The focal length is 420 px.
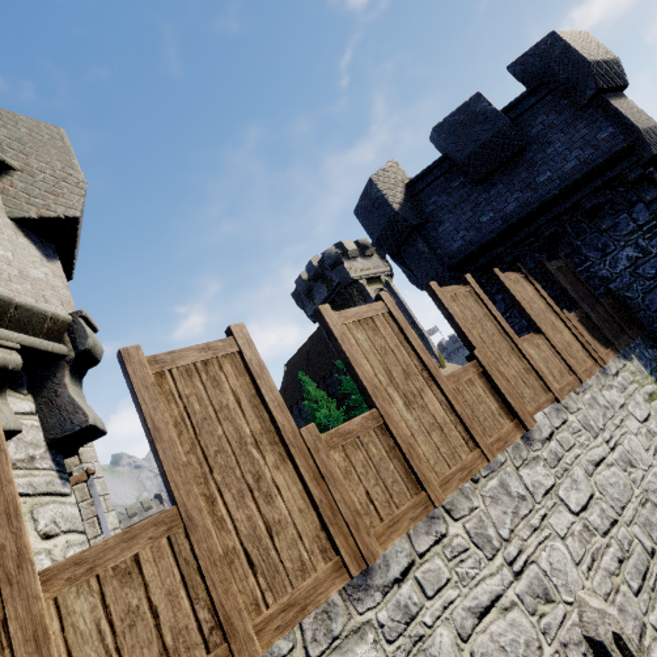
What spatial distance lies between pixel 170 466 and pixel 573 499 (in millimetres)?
4491

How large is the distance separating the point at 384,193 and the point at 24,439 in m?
9.17

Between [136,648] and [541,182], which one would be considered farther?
[541,182]

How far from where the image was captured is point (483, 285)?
1036 centimetres

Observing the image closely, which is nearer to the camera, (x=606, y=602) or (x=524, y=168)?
(x=606, y=602)

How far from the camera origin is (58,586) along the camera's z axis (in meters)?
2.30

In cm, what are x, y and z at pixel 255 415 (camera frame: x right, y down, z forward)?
(-60, 71, 346)

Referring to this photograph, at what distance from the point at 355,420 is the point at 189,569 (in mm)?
1809

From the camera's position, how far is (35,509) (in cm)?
373

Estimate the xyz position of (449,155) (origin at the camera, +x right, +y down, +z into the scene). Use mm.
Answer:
(3071, -4425, 10529)

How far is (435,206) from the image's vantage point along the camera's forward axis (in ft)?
34.9

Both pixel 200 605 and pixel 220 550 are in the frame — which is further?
pixel 220 550

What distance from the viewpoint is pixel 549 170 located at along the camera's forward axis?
972 cm

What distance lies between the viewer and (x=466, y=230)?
10.3 meters

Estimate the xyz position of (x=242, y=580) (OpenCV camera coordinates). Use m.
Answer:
(-0.56, 1.63, 2.78)

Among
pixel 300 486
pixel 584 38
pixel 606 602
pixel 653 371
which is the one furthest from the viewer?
pixel 584 38

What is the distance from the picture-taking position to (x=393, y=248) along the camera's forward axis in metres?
11.3

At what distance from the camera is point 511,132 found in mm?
9694

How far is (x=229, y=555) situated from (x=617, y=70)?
12426 millimetres

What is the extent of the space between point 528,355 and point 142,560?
5413 mm

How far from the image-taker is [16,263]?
4430mm

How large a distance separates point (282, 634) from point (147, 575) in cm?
93

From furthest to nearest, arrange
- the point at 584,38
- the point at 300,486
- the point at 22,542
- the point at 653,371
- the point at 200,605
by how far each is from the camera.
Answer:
the point at 584,38 → the point at 653,371 → the point at 300,486 → the point at 200,605 → the point at 22,542
